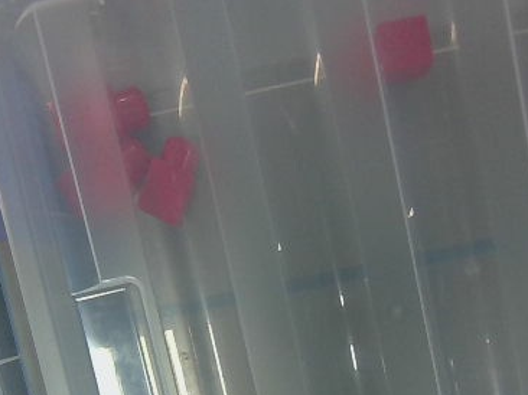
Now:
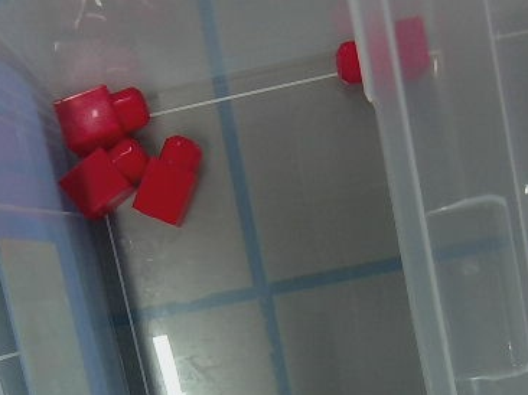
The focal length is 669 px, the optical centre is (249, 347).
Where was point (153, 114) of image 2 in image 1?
[154, 113]
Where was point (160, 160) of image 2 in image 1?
[162, 160]
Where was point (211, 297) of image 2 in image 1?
[211, 298]
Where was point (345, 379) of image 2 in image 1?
[346, 380]
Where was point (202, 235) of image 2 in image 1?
[203, 235]
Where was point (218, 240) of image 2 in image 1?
[218, 240]
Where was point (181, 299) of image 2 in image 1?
[181, 299]
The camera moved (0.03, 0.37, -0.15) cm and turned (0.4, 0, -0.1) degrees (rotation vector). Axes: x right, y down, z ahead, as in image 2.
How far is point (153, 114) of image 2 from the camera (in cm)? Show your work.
Same point in image 1: (154, 113)
Lens distortion: small
Without the rotation = (154, 113) rotated by (-0.4, 0, 0.1) degrees = (155, 118)
Parallax in y = 118 - 114 = 4 px, too small to triangulate
Depth by eye ≈ 46.4 cm
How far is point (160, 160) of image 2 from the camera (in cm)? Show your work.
Same point in image 1: (162, 160)
Lens distortion: small
Without the rotation = (162, 160) rotated by (-0.4, 0, 0.1) degrees = (162, 165)
Parallax in y = 165 - 160 = 5 px, too small to triangulate
Depth by eye ≈ 44.1 cm
